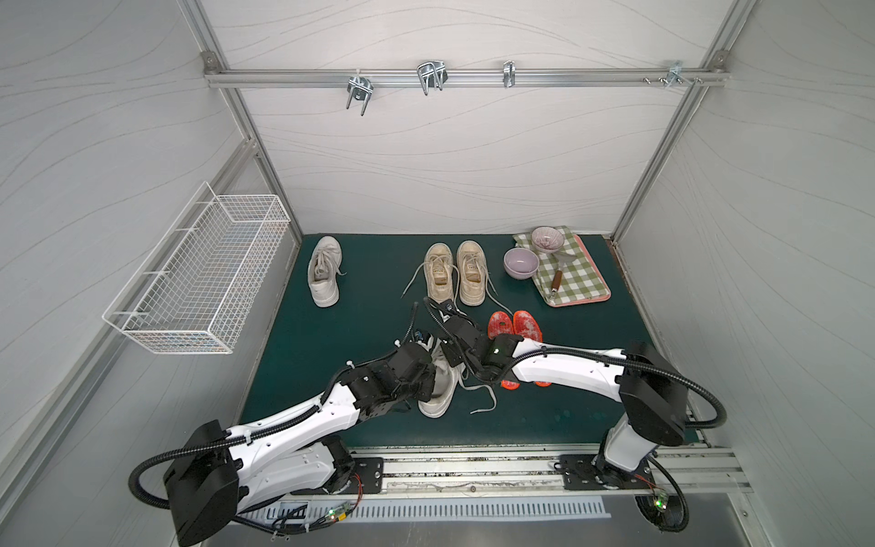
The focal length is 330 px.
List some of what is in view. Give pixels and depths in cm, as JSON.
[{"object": "white sneaker", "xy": [324, 263], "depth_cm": 103.0}, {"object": "beige sneaker with red insole", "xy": [471, 259], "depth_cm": 107.0}, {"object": "lilac ceramic bowl", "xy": [519, 263], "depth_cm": 112.8}, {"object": "striped small ceramic bowl", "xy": [547, 239], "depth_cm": 120.1}, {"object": "aluminium base rail", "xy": [409, 472], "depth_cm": 76.6}, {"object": "wooden handled metal spatula", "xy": [561, 258], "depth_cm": 117.0}]
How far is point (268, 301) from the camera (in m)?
1.059
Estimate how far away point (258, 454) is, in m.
0.436
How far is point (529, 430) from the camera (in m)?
0.820
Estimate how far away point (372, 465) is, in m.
0.770
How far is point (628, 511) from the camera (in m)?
0.714
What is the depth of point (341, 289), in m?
1.089
